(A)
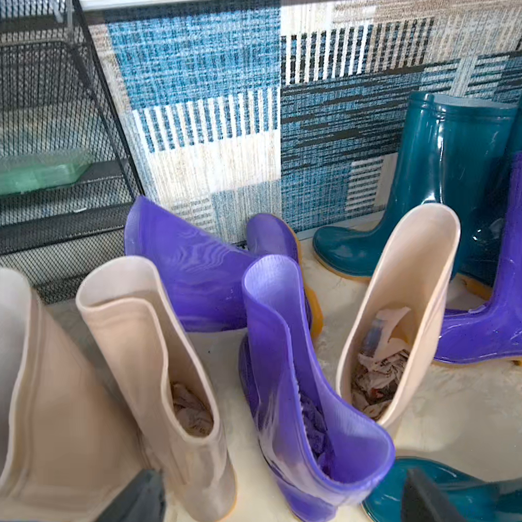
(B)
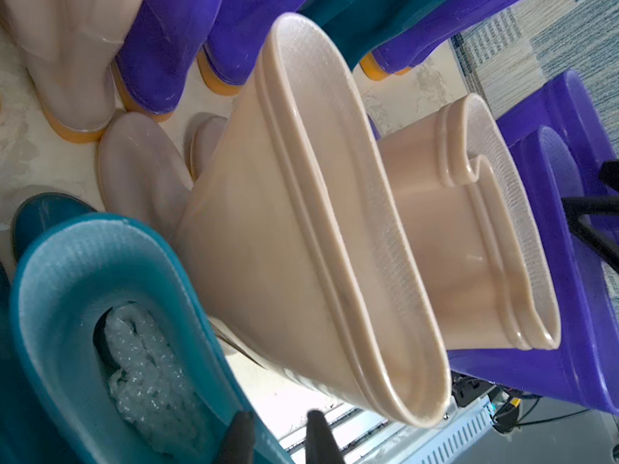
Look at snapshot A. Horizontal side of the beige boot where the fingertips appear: right
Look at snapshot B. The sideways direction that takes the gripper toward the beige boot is right.
